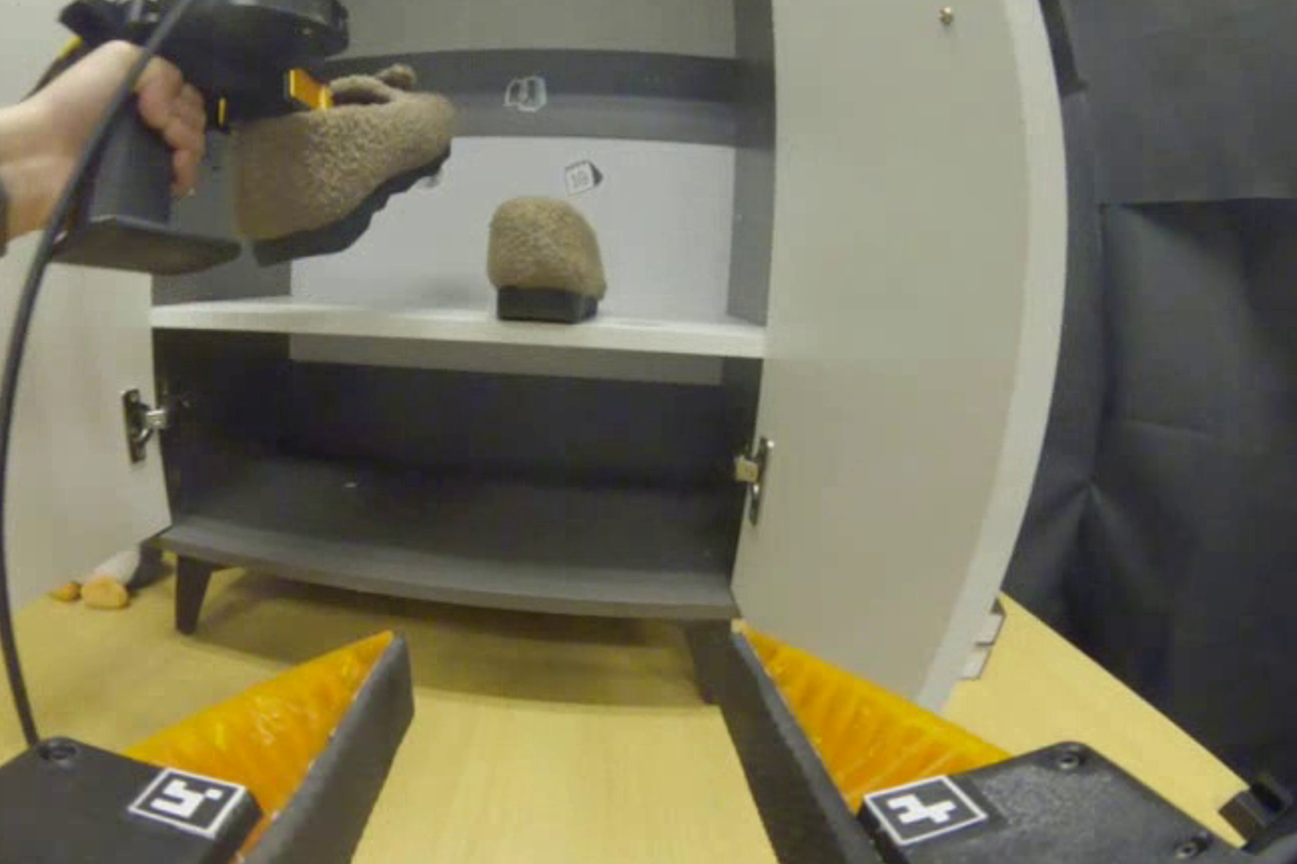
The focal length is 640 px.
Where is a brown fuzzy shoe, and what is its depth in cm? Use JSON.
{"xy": [542, 247], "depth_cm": 38.2}
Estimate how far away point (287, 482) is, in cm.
56.7
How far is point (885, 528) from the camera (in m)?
0.202
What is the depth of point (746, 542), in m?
0.381
